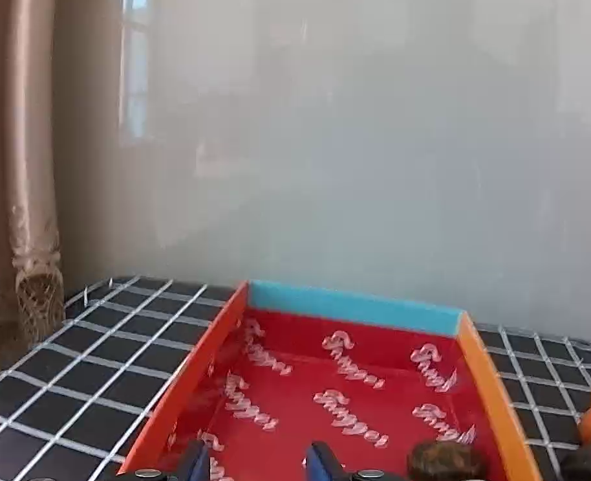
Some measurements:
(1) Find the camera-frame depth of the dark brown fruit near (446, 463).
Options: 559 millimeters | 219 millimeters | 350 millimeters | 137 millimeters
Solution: 219 millimeters
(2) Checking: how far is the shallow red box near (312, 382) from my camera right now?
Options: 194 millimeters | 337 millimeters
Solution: 337 millimeters
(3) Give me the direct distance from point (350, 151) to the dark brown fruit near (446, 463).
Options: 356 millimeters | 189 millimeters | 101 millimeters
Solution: 356 millimeters
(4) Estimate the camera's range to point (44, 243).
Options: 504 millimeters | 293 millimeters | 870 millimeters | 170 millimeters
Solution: 504 millimeters
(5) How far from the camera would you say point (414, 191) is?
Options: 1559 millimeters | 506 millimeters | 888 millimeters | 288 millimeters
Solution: 506 millimeters
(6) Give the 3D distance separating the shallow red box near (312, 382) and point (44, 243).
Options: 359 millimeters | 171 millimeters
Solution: 359 millimeters
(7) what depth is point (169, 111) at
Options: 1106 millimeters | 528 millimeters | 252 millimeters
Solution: 528 millimeters
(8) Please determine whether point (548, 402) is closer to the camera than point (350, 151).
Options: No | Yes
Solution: Yes
